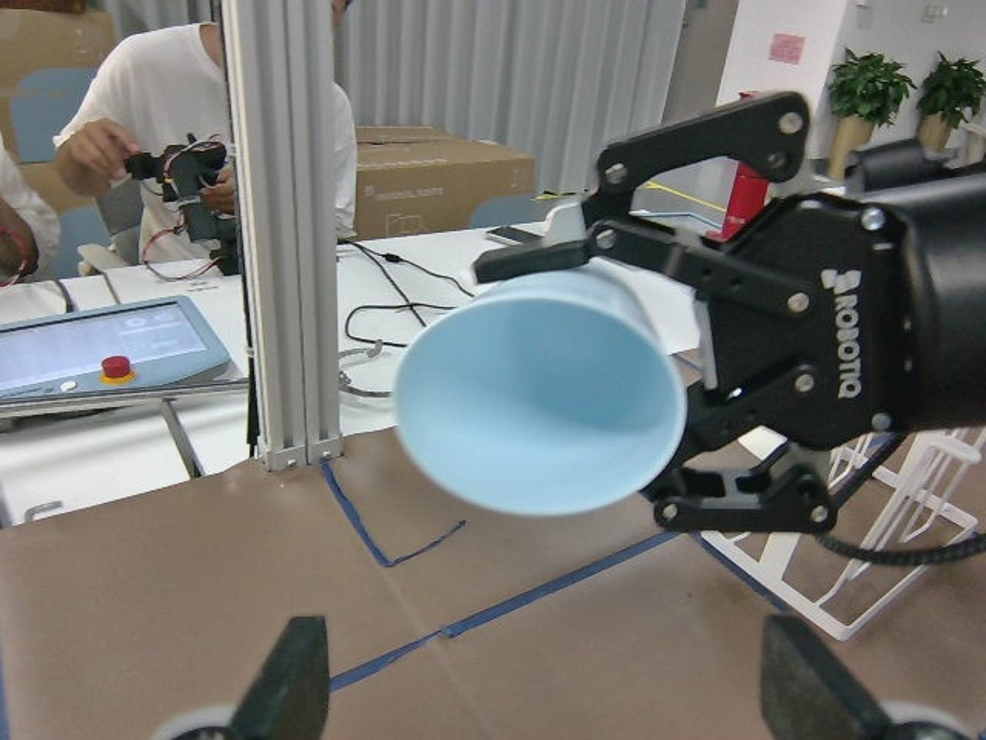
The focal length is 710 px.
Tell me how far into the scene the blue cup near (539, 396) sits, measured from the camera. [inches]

9.2 in

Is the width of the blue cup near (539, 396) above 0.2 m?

no

